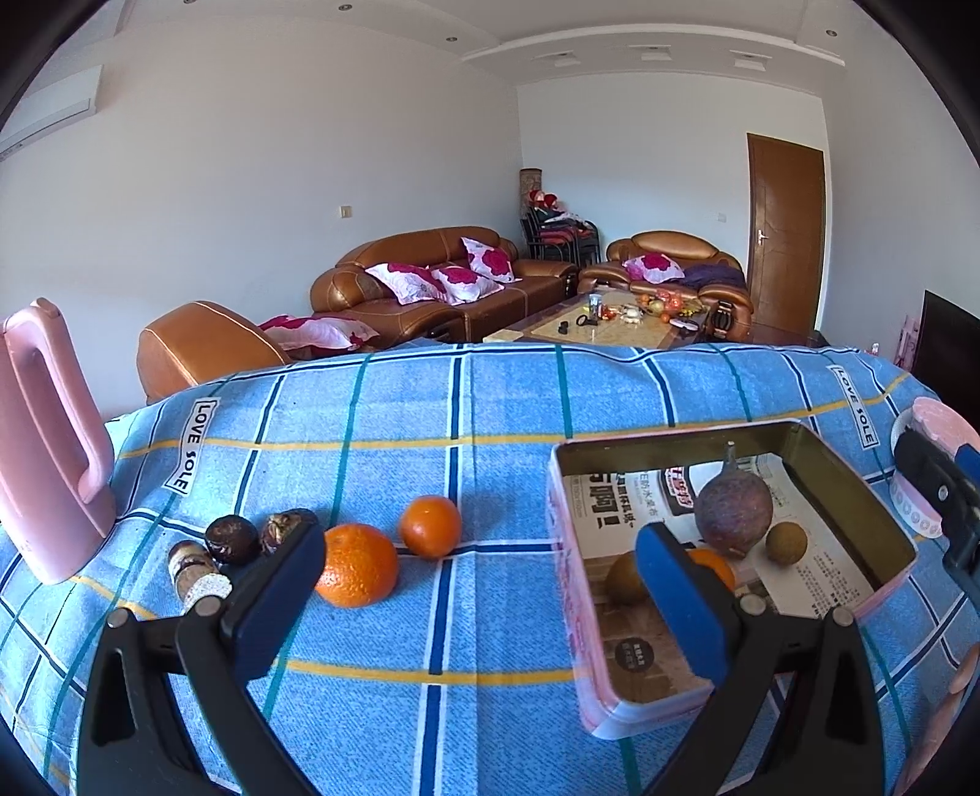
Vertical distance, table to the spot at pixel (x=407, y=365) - 6.1 centimetres
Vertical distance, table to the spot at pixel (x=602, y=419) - 3.0 centimetres
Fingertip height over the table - 6.9 centimetres
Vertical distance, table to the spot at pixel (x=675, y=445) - 3.3 centimetres
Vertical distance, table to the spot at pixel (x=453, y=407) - 3.9 centimetres
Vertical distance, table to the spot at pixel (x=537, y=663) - 0.0 centimetres
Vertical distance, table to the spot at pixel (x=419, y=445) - 2.3 centimetres
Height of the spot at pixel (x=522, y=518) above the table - 0.0 centimetres
